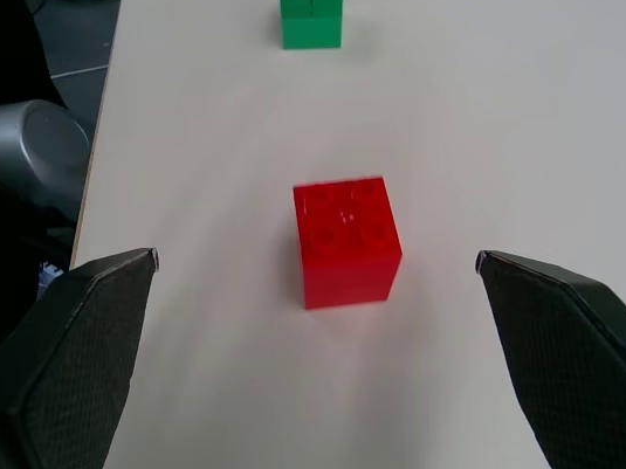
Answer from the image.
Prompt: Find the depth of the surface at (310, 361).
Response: 15.8 centimeters

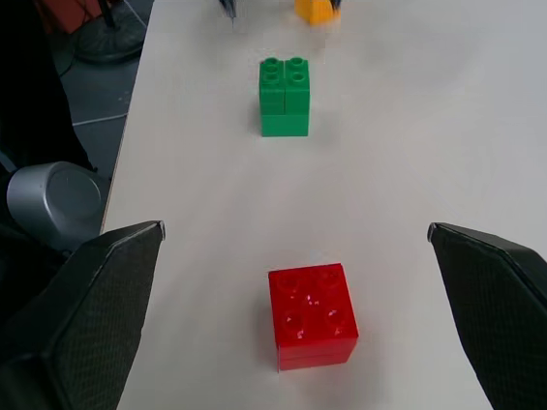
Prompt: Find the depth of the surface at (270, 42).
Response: 31.7 centimeters

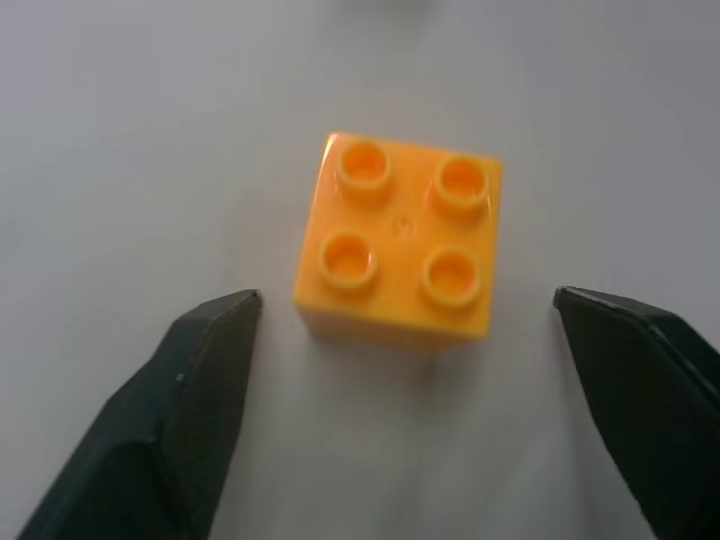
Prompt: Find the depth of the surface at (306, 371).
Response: 9.7 centimeters

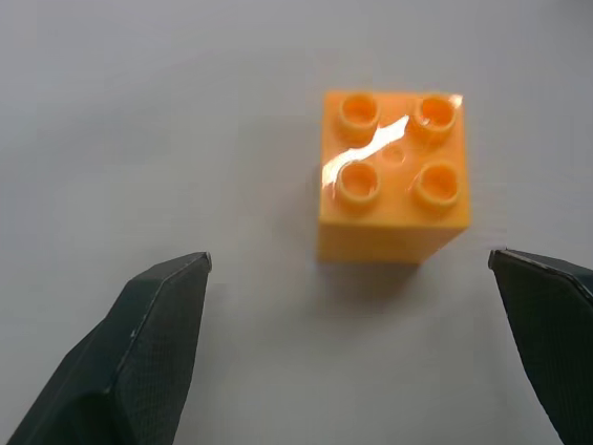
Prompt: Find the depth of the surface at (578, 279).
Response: 7.0 centimeters

